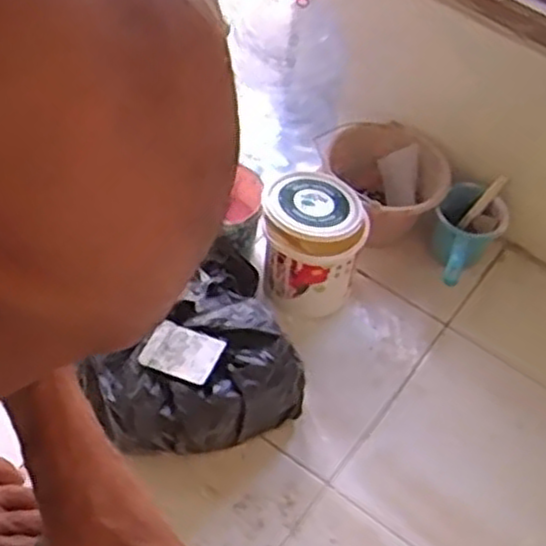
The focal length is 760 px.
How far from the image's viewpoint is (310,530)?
1.197m

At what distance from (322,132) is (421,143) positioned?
24.0 centimetres

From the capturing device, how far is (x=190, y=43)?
157 millimetres

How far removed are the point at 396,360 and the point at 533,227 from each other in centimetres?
38.9

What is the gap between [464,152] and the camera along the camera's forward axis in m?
1.491

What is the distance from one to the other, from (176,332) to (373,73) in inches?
28.29

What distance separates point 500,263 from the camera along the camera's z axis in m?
1.544

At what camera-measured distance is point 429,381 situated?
4.506 feet

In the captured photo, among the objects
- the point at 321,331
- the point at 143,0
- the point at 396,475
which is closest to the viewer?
the point at 143,0

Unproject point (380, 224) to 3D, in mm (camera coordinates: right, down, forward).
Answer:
(211, -95, 1485)

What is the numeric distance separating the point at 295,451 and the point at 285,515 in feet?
0.359

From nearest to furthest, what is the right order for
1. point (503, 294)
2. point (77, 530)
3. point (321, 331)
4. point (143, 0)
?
point (143, 0), point (77, 530), point (321, 331), point (503, 294)

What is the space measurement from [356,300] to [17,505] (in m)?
1.049

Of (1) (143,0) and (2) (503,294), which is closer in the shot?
(1) (143,0)

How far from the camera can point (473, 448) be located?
129.5 centimetres

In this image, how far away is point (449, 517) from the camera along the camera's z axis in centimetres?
121.7

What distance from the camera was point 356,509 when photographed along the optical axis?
122.3cm

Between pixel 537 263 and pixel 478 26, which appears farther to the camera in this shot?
pixel 537 263

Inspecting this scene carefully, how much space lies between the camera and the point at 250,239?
148.0 centimetres

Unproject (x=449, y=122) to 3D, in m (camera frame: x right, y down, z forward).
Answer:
(0.344, -0.293, 1.474)

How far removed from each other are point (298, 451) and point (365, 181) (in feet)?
2.108

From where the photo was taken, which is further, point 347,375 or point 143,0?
point 347,375

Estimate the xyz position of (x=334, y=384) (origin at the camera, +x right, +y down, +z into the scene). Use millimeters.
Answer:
(109, 198, 1342)
